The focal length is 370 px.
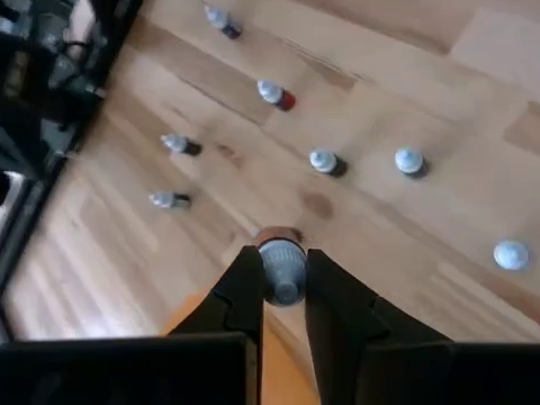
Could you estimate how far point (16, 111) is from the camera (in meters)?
0.343

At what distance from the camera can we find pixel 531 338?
0.802 ft

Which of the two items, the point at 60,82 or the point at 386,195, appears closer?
the point at 386,195

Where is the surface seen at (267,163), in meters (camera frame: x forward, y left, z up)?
(0.370, 0.003, 0.039)

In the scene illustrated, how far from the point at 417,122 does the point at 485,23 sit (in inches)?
3.42

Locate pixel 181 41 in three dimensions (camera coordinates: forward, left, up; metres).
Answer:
(0.461, 0.113, 0.206)

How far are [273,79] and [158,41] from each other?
210 mm

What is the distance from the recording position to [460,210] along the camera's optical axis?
0.278 m

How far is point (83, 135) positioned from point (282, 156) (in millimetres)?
359

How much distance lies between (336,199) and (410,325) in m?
0.269

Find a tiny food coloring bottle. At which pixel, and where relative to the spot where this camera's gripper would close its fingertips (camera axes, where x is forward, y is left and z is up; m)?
(281,268), offset (-0.012, 0.004, 0.002)

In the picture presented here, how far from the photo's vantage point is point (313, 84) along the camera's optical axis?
1.159ft

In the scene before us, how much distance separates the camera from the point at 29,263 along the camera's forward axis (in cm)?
58.7

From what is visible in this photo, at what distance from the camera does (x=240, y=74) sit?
0.403 meters

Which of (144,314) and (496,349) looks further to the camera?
(144,314)

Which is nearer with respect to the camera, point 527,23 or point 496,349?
point 496,349

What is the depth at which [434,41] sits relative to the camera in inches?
11.85

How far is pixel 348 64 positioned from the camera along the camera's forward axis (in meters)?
0.337
